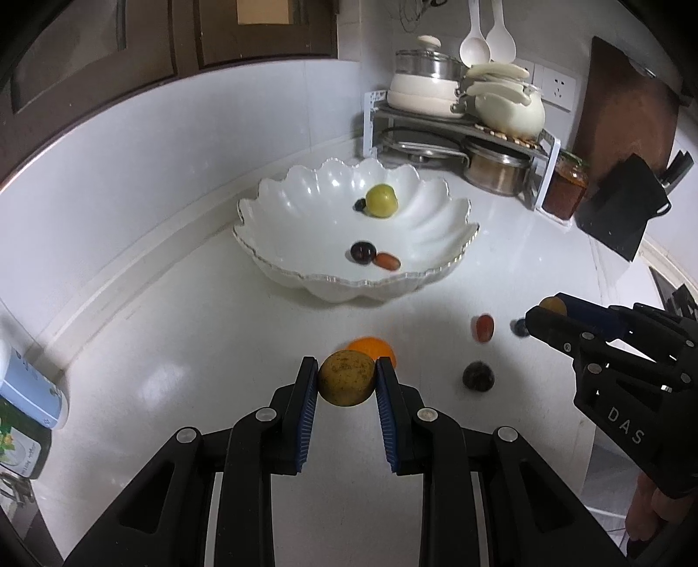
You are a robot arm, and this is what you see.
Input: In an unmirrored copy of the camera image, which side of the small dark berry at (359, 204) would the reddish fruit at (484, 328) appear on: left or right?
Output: right
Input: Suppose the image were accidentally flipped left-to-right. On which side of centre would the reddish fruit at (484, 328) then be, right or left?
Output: left
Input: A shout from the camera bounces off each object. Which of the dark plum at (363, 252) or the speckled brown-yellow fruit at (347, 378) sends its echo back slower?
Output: the dark plum
